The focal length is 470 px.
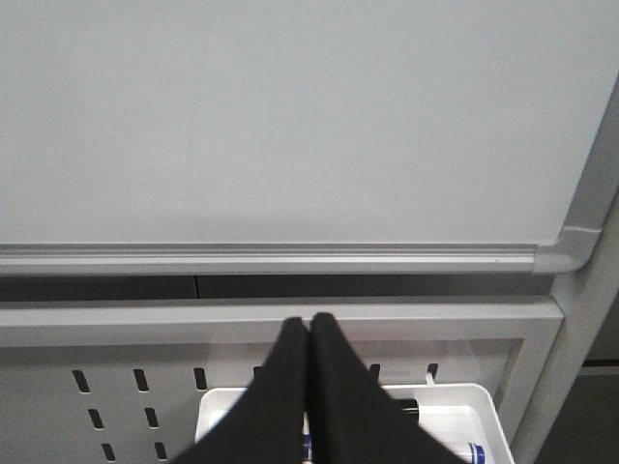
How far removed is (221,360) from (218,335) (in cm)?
3.6

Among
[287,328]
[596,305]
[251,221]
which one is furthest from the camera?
[596,305]

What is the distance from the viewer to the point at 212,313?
0.930ft

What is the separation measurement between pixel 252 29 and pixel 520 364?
0.894 feet

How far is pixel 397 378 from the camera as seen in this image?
0.34 m

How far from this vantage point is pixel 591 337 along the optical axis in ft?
0.96

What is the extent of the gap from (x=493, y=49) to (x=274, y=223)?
13.3 centimetres

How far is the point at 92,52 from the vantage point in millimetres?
200

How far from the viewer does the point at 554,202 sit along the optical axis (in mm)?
252

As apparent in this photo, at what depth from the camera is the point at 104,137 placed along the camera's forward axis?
220 mm

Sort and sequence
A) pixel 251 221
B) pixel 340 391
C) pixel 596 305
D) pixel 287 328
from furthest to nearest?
pixel 596 305
pixel 251 221
pixel 287 328
pixel 340 391

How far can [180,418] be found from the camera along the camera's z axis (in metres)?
0.35

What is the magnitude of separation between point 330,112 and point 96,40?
10.3cm

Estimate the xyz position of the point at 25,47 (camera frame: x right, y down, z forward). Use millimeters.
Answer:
(-119, -72, 197)

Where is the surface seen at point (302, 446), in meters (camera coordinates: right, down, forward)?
(-0.002, 0.031, 0.065)

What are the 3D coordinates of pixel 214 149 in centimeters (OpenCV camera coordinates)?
(-4.7, -3.5, 22.7)

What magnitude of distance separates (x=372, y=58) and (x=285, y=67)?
0.126 feet

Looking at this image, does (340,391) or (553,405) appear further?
(553,405)

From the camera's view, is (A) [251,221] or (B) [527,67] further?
(A) [251,221]

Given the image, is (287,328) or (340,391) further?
(287,328)

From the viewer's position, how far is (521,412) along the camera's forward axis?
0.34 m

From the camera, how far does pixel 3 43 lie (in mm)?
196

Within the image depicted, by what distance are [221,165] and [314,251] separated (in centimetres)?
7.1
